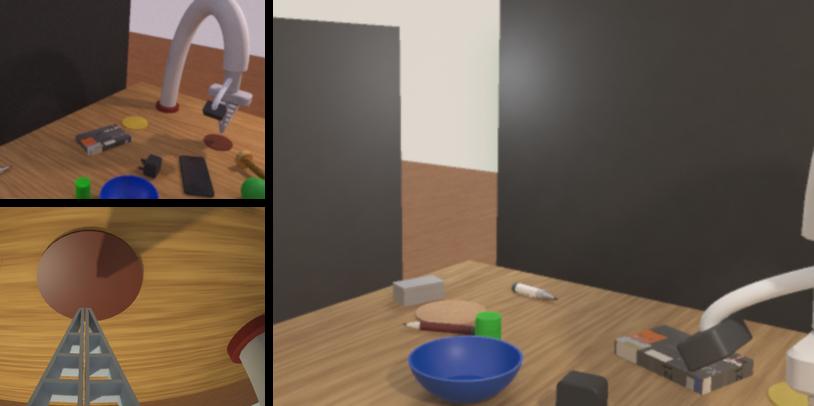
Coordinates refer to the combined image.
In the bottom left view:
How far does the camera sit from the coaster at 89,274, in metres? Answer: Roughly 0.148 metres
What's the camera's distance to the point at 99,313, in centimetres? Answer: Roughly 17.6 centimetres
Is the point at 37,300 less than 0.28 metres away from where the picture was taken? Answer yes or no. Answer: Yes
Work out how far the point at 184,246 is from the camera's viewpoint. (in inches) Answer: Roughly 6.0 inches
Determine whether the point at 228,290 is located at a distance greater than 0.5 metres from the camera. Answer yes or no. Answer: No
